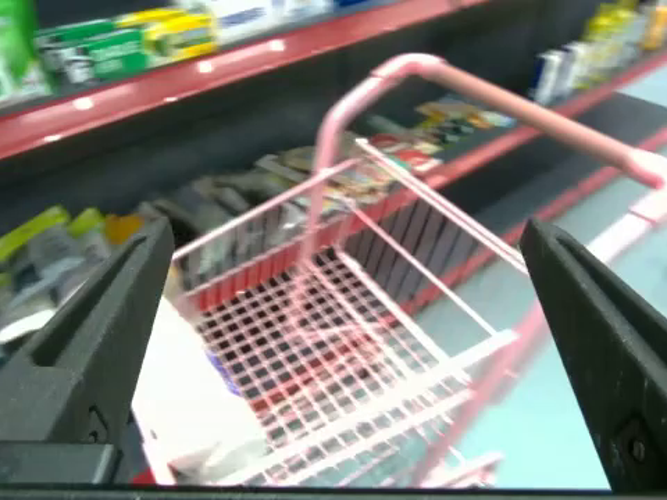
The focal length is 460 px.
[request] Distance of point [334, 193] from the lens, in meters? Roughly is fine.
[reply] Roughly 0.98m.
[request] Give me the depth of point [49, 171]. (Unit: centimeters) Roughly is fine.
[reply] Depth: 81cm.
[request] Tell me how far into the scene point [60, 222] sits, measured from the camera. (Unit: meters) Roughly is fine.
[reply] Its depth is about 0.84m.
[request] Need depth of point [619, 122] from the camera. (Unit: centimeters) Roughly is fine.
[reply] About 194cm from the camera.
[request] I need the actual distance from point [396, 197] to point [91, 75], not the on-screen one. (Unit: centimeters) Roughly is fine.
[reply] About 67cm, straight-line.
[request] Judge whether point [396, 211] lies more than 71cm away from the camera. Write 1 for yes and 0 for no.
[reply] 1
